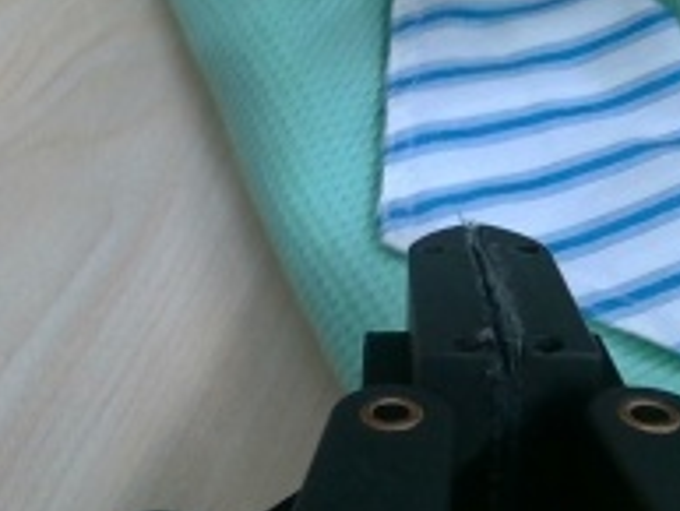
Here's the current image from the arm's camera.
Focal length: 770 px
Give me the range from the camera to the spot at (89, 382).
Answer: Around 15.0 centimeters.
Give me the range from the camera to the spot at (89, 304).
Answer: Around 15.6 centimeters.
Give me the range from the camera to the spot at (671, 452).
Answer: Around 6.4 centimeters.
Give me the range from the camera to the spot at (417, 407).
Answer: Around 7.2 centimeters.
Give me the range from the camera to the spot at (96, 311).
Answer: Around 15.6 centimeters.
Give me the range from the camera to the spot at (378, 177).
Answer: Around 14.2 centimeters.
